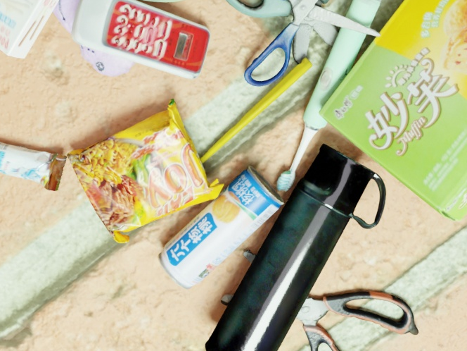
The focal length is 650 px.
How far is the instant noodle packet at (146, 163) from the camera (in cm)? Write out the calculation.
Edge pixels: (89, 202), (194, 147)
True span ≈ 11.8 cm
Apparent span = sqrt((194 - 89)^2 + (202 - 147)^2) = 119 px
Distance = focal length * true span / apparent span = 650 * 11.8 / 119 = 64.5 cm
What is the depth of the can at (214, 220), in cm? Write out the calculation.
Edge pixels: (169, 276), (268, 184)
True span ≈ 13.9 cm
Apparent span = sqrt((268 - 169)^2 + (276 - 184)^2) = 135 px
Distance = focal length * true span / apparent span = 650 * 13.9 / 135 = 66.9 cm
